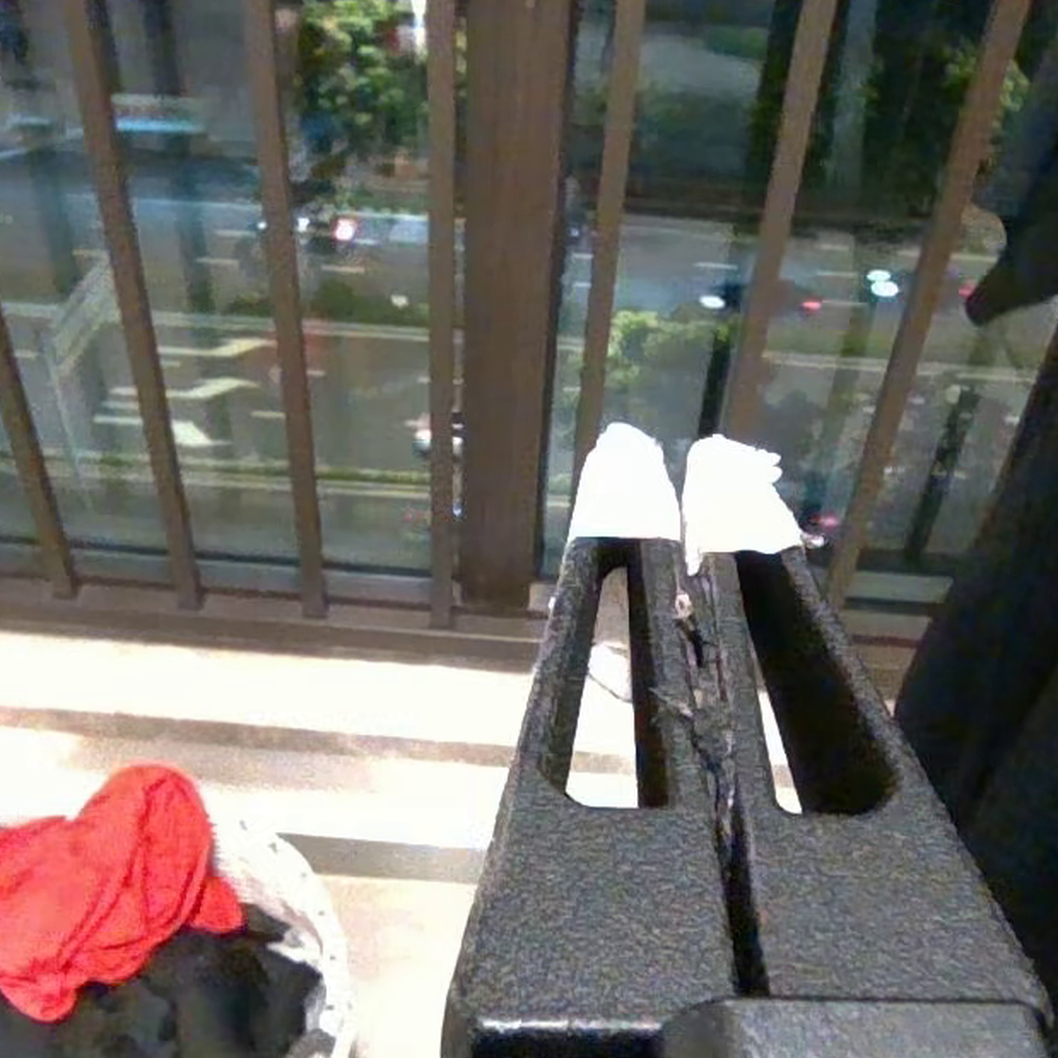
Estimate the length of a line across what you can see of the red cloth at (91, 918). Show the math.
True size ≈ 13.8 cm
Opposite edges: (47, 820), (120, 980)
Size in the image = √((120 - 47)² + (980 - 820)²) = 176 px
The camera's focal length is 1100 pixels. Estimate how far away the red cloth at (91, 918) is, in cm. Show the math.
Depth = focal length · true size / size in the image = 1100 · 13.8 / 176 = 86.2 cm
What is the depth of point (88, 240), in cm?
94.4
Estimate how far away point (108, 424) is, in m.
1.082
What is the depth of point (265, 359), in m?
1.020
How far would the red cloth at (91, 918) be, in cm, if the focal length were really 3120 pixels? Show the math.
Depth = focal length · true size / size in the image = 3120 · 13.8 / 176 = 244.6 cm
